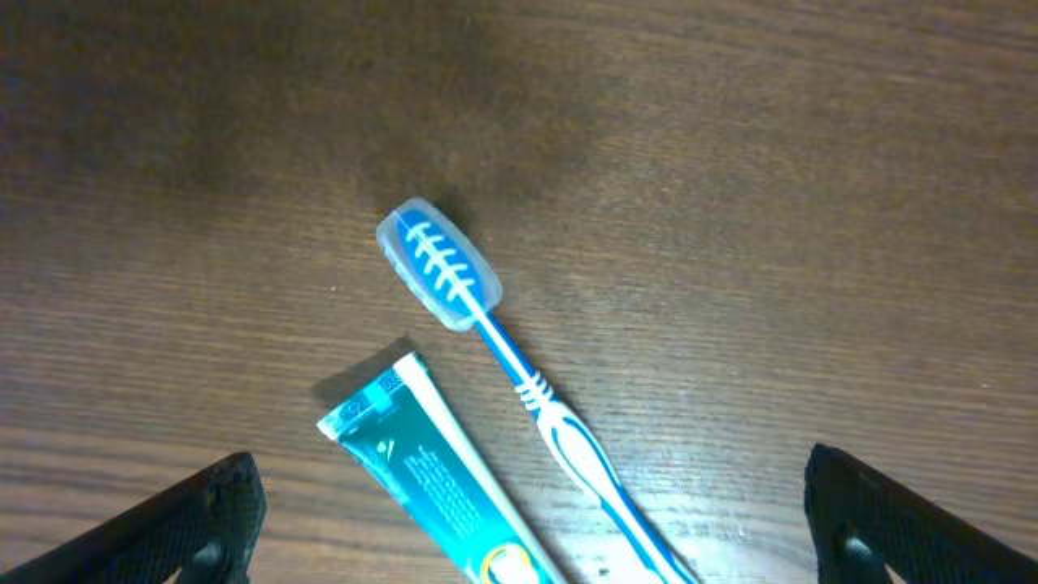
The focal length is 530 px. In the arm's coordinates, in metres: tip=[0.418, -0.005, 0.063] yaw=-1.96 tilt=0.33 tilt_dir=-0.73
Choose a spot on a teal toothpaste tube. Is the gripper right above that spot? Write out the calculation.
Teal toothpaste tube: at (394, 427)
Spot straight below the gripper: (489, 375)
Offset right in the picture ≈ -0.027 m
Offset up in the picture ≈ -0.012 m
Picture right, in the arm's axes = (cos(yaw), sin(yaw)) = (cos(-1.96), sin(-1.96)) = (-0.379, -0.925)
Picture up, in the arm's axes = (-sin(yaw), cos(yaw)) = (0.925, -0.379)
Move = offset right * picture right + offset up * picture up = -0.027 * (-0.379, -0.925) + (-0.012) * (0.925, -0.379) = (-0.001, 0.030) m
Goal = tip + move = (0.418, -0.005) + (-0.001, 0.030) = (0.417, 0.025) m
Length of the move = sqrt((-0.001)^2 + 0.030^2) = 0.030 m
Lined up (within 0.02 m)? 0.030 >= 0.02, so no
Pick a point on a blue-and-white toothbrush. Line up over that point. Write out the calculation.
Blue-and-white toothbrush: at (441, 266)
Spot straight below the gripper: (489, 375)
Offset right in the picture ≈ -0.013 m
Offset up in the picture ≈ 0.036 m
Picture right, in the arm's axes = (cos(yaw), sin(yaw)) = (cos(-1.96), sin(-1.96)) = (-0.379, -0.925)
Picture up, in the arm's axes = (-sin(yaw), cos(yaw)) = (0.925, -0.379)
Move = offset right * picture right + offset up * picture up = -0.013 * (-0.379, -0.925) + 0.036 * (0.925, -0.379) = (0.038, -0.002) m
Goal = tip + move = (0.418, -0.005) + (0.038, -0.002) = (0.456, -0.007) m
Length of the move = sqrt(0.038^2 + (-0.002)^2) = 0.038 m
Lined up before moving (within 0.02 m)? 0.038 >= 0.02, so no
